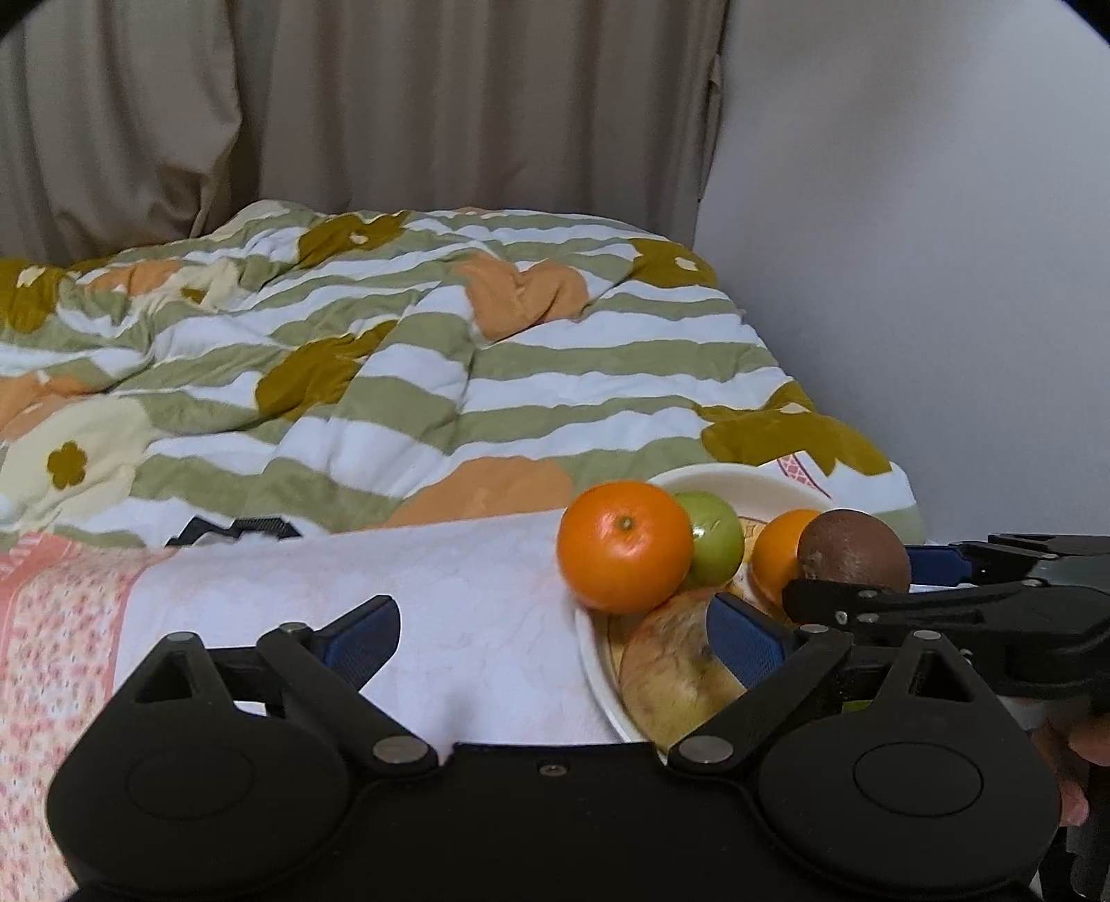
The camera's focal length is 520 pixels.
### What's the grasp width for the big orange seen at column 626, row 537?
approximately 5.8cm

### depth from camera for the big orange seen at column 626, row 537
approximately 20.4cm

